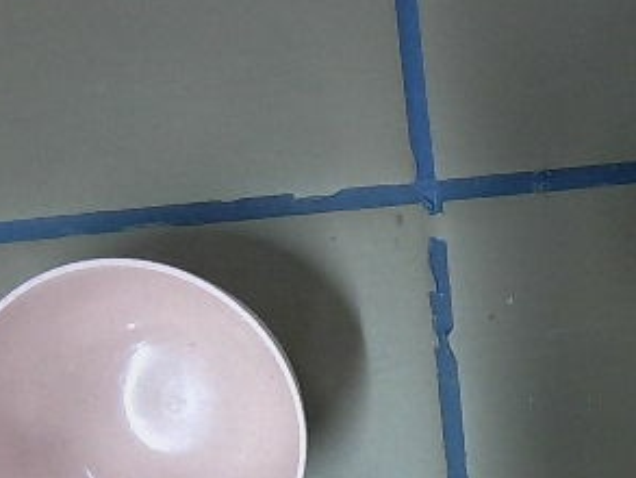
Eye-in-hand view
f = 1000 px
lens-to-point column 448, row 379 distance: 47 cm
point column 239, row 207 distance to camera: 48 cm
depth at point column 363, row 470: 48 cm
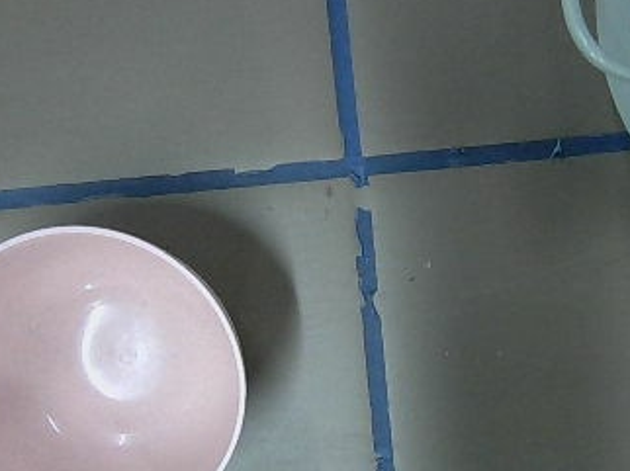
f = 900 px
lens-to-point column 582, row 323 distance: 47 cm
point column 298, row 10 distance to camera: 47 cm
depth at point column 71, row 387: 49 cm
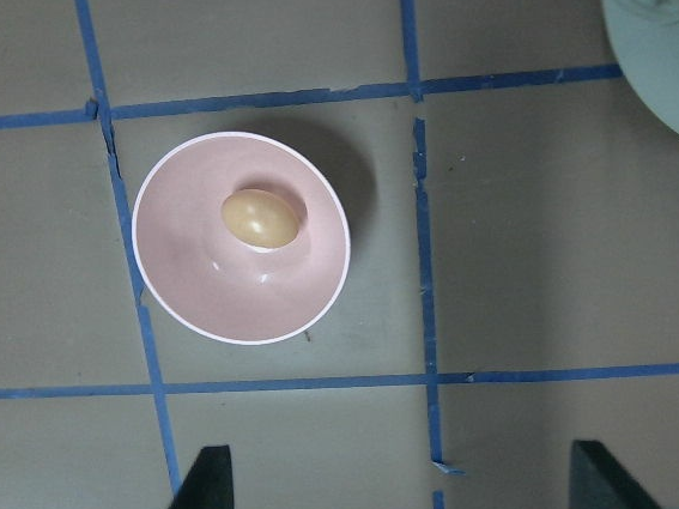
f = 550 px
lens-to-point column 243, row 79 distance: 39 cm
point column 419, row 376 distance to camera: 45 cm
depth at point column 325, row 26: 37 cm
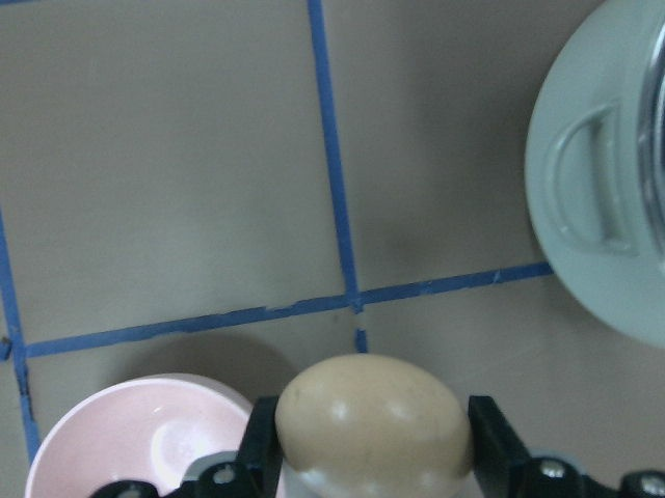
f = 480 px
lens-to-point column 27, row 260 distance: 33 cm
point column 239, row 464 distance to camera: 12 cm
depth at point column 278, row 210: 34 cm
